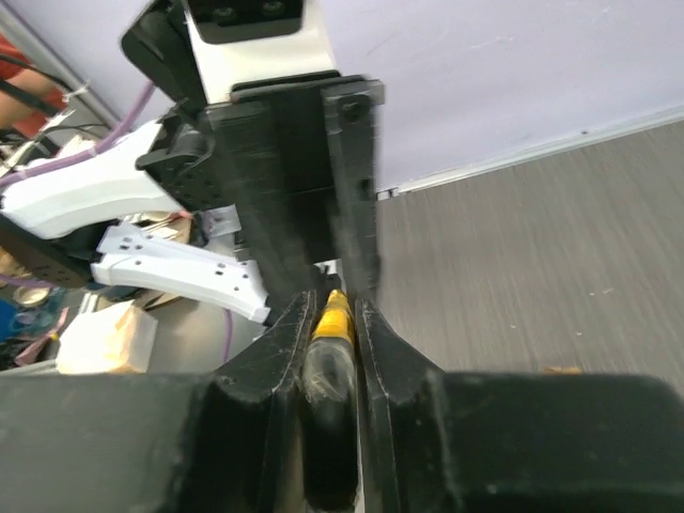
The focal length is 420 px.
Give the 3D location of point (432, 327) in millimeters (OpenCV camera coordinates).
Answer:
(119, 96, 560)

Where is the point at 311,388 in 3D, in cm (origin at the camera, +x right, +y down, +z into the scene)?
(-0.6, 2.6, 8.2)

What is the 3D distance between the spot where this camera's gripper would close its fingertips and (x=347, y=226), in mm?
42

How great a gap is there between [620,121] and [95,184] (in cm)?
74.4

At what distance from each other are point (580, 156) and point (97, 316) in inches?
32.12

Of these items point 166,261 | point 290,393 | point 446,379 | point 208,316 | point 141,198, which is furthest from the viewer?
point 208,316

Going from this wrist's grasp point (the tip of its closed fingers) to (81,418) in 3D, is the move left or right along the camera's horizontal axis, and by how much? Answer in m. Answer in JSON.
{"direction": "left", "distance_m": 0.017}

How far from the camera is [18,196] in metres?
0.366

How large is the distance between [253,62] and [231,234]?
66.3 centimetres

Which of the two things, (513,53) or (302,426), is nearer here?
(302,426)

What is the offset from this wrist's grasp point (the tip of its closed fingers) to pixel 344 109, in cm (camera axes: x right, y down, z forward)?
(0.3, -7.7, 1.9)

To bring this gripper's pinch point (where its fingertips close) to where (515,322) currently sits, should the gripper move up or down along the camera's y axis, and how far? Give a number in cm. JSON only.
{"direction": "down", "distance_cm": 6.5}

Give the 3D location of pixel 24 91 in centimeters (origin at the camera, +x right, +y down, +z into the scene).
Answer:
(-46.2, -23.8, 59.9)

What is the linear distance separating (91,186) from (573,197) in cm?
58.7

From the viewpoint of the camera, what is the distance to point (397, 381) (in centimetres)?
7.4

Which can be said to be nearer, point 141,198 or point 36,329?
point 141,198

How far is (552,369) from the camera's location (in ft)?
1.567

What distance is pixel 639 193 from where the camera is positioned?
0.554 meters

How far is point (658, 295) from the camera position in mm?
478

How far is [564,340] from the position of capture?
490mm

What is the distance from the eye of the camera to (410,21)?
0.553 m

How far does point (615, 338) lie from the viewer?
471mm

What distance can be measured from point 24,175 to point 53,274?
109 millimetres

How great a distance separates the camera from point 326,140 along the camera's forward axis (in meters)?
0.183

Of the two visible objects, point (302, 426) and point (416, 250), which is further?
point (416, 250)

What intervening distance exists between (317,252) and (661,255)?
486mm

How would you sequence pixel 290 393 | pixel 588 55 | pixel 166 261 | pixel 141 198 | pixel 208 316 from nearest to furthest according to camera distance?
pixel 290 393, pixel 141 198, pixel 166 261, pixel 588 55, pixel 208 316
